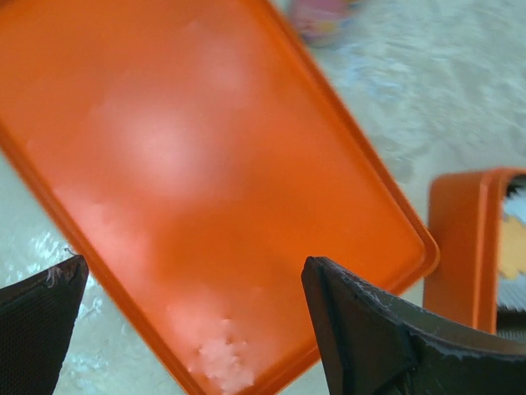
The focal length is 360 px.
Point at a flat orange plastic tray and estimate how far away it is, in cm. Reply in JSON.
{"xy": [196, 168], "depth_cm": 24.9}
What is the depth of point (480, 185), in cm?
21.8
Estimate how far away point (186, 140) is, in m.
0.248
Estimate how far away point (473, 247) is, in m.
0.222
